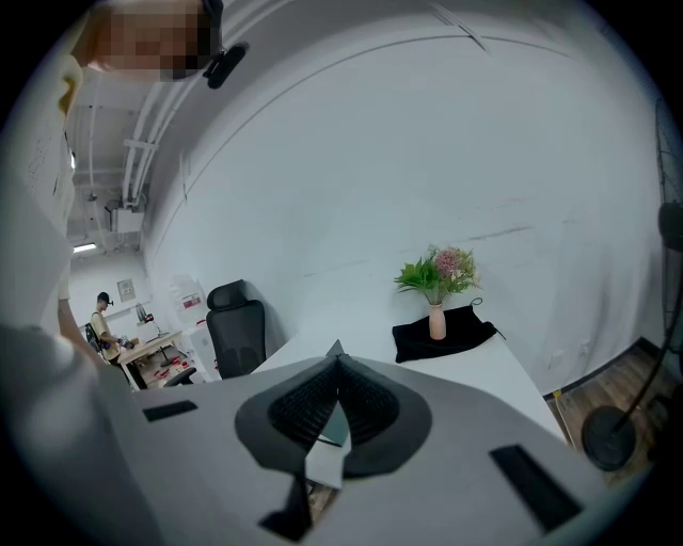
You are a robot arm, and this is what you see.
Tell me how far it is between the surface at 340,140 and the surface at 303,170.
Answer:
217mm
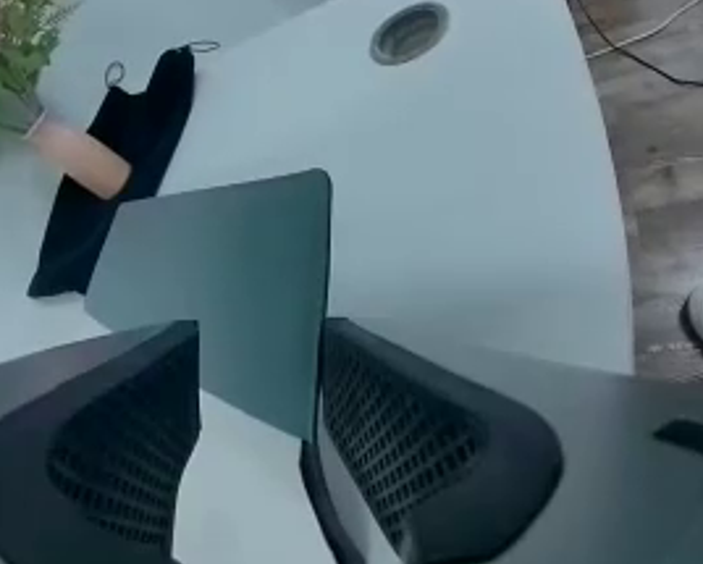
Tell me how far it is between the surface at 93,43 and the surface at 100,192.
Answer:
274mm
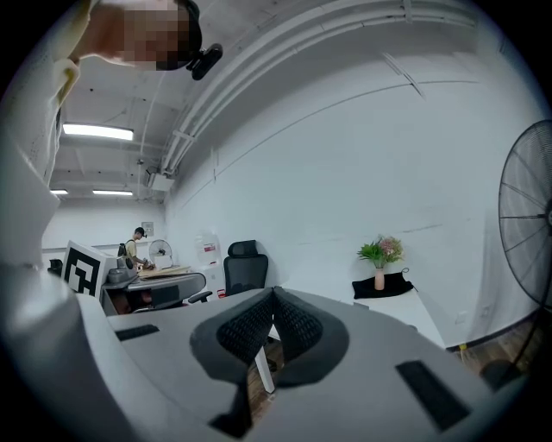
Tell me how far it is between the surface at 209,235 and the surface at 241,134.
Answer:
1448mm
